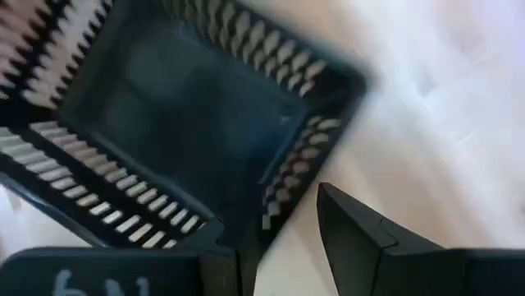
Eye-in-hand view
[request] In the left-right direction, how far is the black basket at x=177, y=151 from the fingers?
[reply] 67 mm left
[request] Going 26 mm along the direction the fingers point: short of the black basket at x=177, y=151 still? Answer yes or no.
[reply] yes
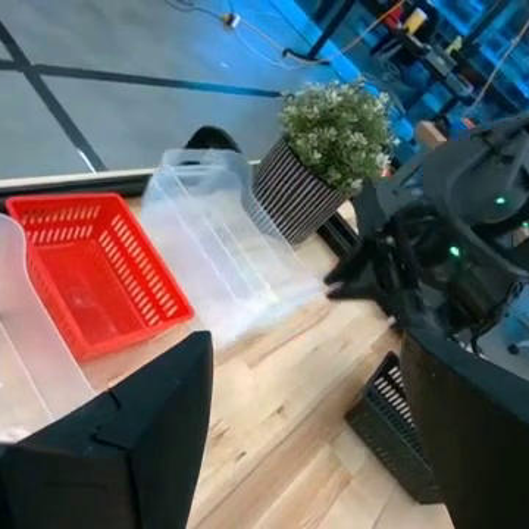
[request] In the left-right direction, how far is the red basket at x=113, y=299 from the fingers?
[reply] 158 mm left
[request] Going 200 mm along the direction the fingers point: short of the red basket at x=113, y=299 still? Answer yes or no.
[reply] yes
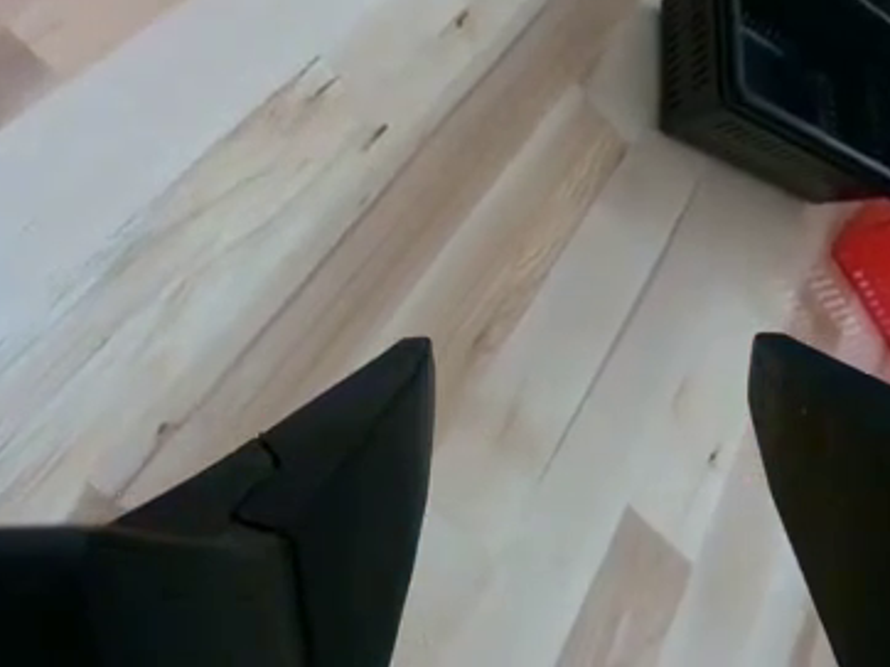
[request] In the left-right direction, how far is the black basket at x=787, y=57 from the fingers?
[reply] 158 mm right
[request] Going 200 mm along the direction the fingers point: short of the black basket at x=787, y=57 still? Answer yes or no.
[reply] yes
